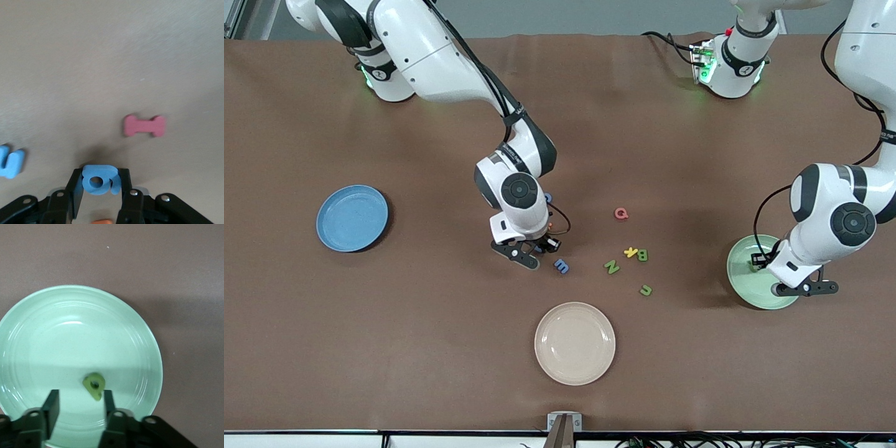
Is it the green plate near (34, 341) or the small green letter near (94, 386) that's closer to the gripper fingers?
The answer is the small green letter.
